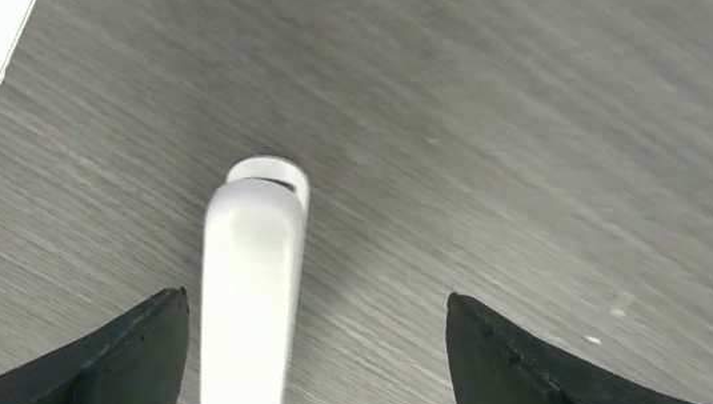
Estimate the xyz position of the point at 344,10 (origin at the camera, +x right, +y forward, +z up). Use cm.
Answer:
(-0.4, 20.1, 6.5)

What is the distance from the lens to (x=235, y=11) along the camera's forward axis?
199mm

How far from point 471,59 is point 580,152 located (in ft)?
0.174

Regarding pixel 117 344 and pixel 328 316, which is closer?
pixel 117 344

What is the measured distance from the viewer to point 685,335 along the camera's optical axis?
0.765 feet

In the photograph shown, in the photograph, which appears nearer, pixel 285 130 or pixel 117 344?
pixel 117 344

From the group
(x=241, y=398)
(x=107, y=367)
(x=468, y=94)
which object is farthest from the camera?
(x=468, y=94)

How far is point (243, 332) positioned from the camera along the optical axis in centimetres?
17.8

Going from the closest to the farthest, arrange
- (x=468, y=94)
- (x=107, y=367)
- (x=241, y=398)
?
1. (x=107, y=367)
2. (x=241, y=398)
3. (x=468, y=94)

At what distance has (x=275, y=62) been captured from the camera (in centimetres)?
20.4

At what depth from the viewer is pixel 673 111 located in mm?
212

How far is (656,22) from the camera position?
0.205 m

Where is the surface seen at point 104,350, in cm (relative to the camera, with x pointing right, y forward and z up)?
(-4.4, 9.6, -2.6)

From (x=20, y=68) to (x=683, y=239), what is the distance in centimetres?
25.2

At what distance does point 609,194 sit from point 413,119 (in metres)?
0.079

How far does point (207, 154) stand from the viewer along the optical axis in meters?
0.210

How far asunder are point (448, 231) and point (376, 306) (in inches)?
1.60

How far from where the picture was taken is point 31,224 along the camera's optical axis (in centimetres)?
21.4

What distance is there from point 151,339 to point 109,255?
11.7 centimetres

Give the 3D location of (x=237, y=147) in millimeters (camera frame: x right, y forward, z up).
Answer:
(-44, 210, 20)

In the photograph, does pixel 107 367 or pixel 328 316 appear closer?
pixel 107 367

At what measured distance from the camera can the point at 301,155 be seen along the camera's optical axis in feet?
0.694

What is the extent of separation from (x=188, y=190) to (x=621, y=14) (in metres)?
0.164
